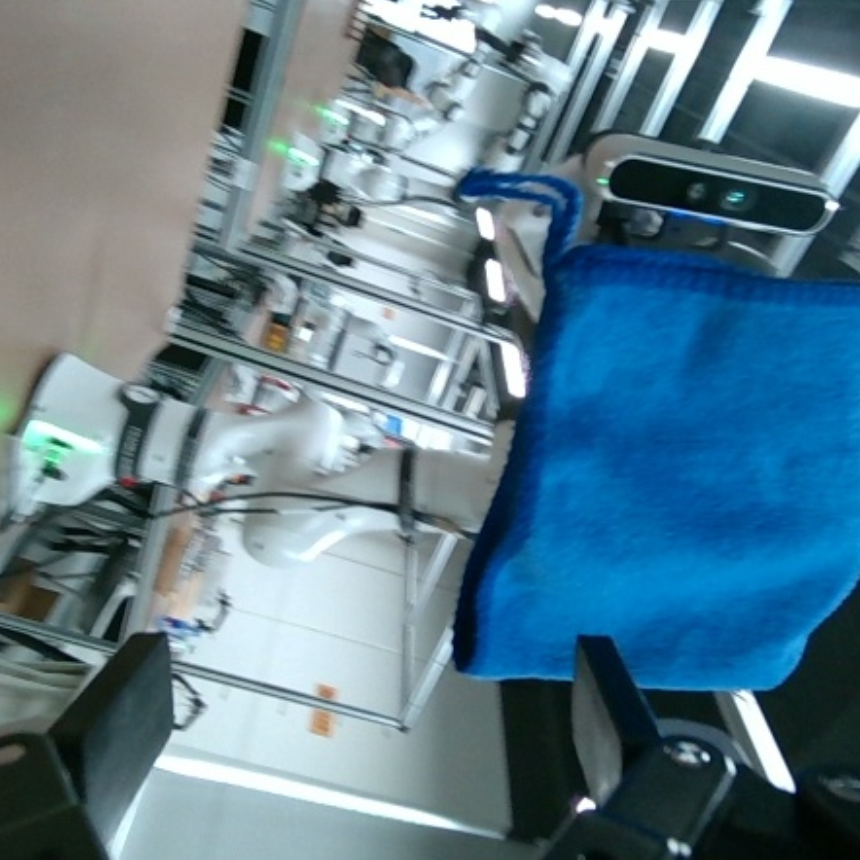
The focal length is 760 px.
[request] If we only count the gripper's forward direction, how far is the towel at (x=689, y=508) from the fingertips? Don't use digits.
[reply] Eighty millimetres.
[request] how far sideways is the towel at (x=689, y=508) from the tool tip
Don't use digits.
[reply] Right by ninety-seven millimetres.
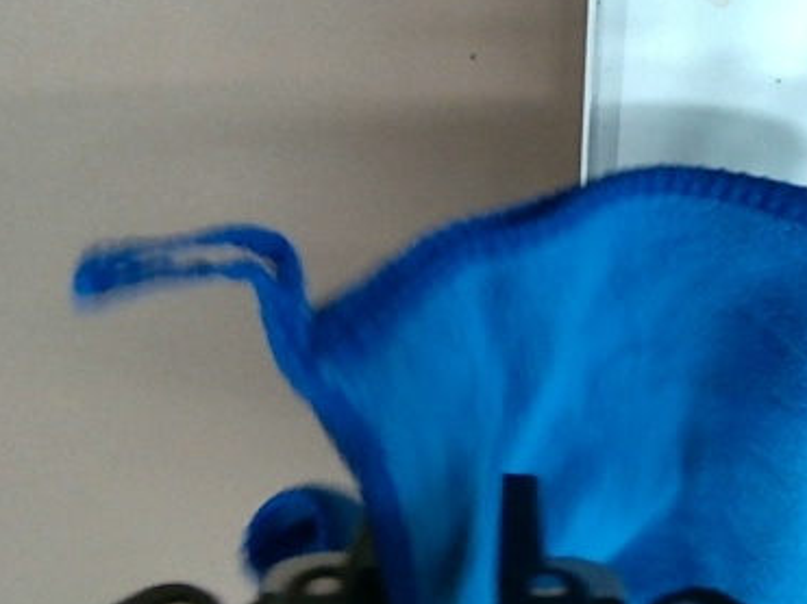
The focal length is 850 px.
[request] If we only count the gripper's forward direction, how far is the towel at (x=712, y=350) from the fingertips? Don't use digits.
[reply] Thirty millimetres.
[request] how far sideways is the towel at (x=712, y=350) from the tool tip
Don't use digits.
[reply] Right by fifty-six millimetres.
